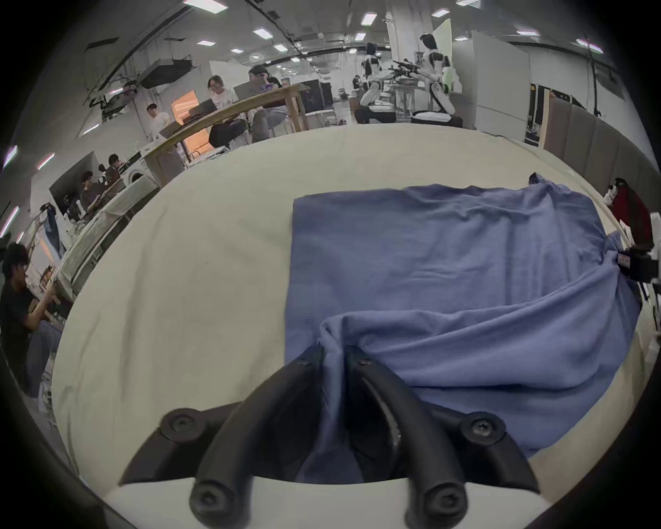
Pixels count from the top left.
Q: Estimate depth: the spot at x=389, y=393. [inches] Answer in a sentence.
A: The spot at x=389, y=393 is at a depth of 2.6 in.
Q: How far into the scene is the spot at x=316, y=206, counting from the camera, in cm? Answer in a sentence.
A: Seen from the camera, the spot at x=316, y=206 lies at a depth of 21.4 cm.
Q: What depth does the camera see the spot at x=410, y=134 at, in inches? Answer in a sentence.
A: The spot at x=410, y=134 has a depth from the camera of 18.7 in.
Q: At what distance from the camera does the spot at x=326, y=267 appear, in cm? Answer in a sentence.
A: The distance from the camera to the spot at x=326, y=267 is 16.6 cm.
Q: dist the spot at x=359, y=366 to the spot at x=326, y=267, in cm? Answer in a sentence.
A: The vector from the spot at x=359, y=366 to the spot at x=326, y=267 has a length of 9.6 cm.
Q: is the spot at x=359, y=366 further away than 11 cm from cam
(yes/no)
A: no
